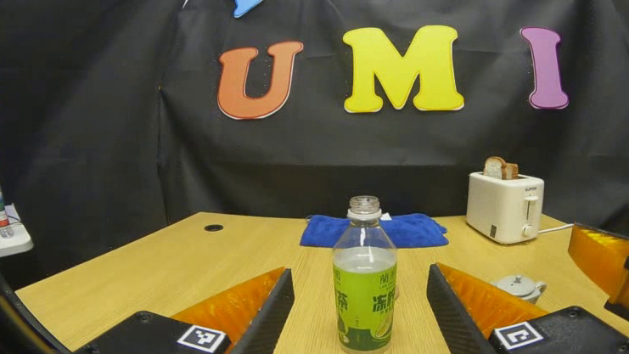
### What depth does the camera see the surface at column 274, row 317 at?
Roughly 115 millimetres.

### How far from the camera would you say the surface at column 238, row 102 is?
Roughly 772 millimetres.

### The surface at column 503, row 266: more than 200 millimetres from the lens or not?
Yep.

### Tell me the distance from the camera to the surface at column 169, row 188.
Roughly 831 millimetres.

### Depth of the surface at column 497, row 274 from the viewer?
Roughly 352 millimetres.

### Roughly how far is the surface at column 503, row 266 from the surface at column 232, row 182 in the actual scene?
Roughly 747 millimetres.

